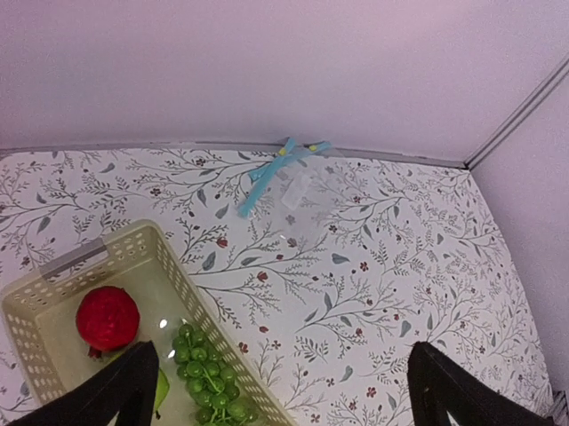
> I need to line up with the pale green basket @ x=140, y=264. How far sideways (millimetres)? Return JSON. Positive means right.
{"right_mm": -186}
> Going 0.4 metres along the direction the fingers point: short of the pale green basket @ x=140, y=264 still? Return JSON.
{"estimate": false}
